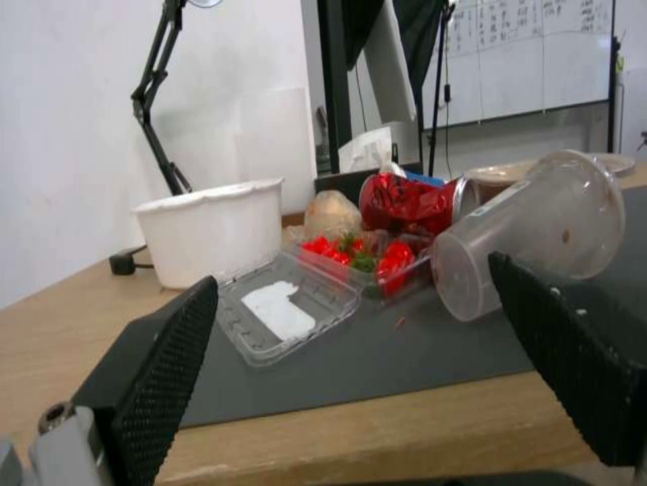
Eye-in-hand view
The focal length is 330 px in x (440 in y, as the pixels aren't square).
> Could you estimate how far point (537,129) is from the camera?
a. 4.328 metres
b. 6.622 metres
c. 2.829 metres
d. 1.850 metres
c
> Find out if point (116,397) is farther than 0.03 metres from the camera
a. No
b. Yes
b
> Camera distance of point (306,187)?
a. 0.775 metres
b. 0.506 metres
c. 1.187 metres
d. 1.818 metres
a
> Is distance camera to point (243,86) smaller than 0.5 metres?
a. No
b. Yes
a
